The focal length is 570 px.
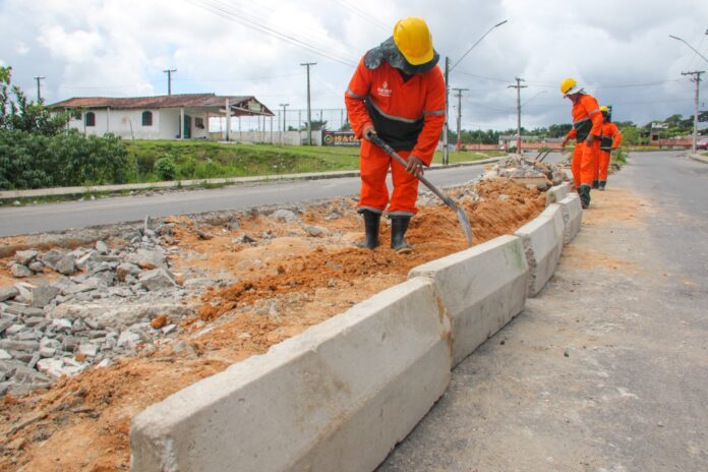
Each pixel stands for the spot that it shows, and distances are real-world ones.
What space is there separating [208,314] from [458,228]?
3.73 m

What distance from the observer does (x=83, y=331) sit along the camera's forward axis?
382cm

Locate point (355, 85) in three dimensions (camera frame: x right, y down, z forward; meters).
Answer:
(0.01, -1.30, 4.91)

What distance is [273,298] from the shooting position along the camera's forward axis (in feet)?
12.5

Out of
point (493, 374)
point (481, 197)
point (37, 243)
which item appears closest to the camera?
point (493, 374)

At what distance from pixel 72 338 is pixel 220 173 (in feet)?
56.6

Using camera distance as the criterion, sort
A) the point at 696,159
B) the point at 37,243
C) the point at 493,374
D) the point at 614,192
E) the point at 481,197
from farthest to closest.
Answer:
the point at 696,159
the point at 614,192
the point at 481,197
the point at 37,243
the point at 493,374

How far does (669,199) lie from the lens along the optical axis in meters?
11.9

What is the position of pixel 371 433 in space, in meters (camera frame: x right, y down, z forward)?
(0.07, 0.76, 2.16)

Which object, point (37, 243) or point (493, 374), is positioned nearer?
point (493, 374)

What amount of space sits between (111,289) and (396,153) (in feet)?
8.86

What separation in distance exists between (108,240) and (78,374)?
12.2ft

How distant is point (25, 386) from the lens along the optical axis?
2914 millimetres

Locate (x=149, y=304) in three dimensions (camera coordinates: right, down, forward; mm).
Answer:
(-1490, 499, 4117)

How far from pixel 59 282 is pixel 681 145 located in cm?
8219

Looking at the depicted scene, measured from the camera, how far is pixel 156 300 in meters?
4.43

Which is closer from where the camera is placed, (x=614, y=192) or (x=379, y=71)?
(x=379, y=71)

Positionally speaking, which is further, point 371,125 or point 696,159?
point 696,159

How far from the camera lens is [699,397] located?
2.86 m

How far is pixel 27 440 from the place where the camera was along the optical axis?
221cm

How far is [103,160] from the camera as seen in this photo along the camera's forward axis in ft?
46.5

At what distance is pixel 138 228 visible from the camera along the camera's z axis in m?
6.79

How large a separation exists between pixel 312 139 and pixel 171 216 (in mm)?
40259
